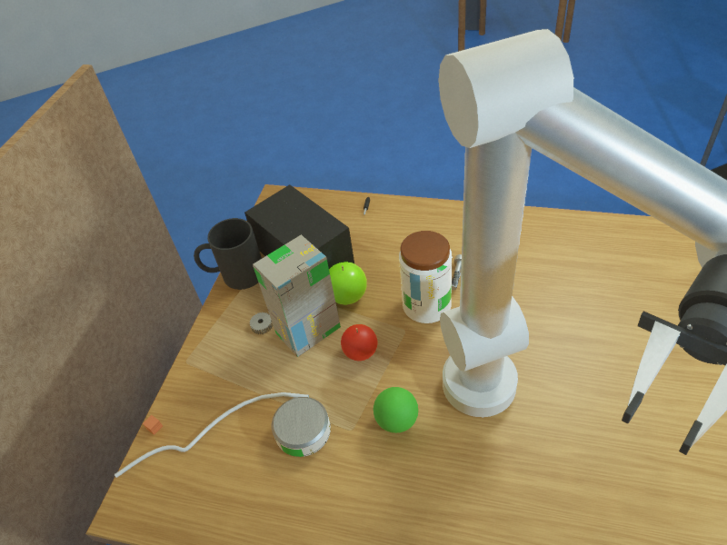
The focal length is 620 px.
<question>I need to know: is the gear at (261, 323) over 99 inches from the camera? Return a boolean.</question>
<answer>false</answer>
<question>From this vantage point, how far off is the box at (298, 294), in inches? Reply in plain English.</question>
<answer>The depth is 37.2 inches.</answer>
<question>Which of pixel (441, 320) and pixel (201, 196) is at the greater distance from the camera? Reply in plain English.</question>
<answer>Pixel (201, 196) is more distant.</answer>
<question>Need to know if pixel (502, 263) is further from the camera than the mug at (234, 258). Return a boolean.</question>
<answer>false</answer>
<question>Which one is farther, camera-wise: pixel (547, 275) or pixel (398, 173)? Reply in plain English.</question>
<answer>It would be pixel (398, 173).</answer>
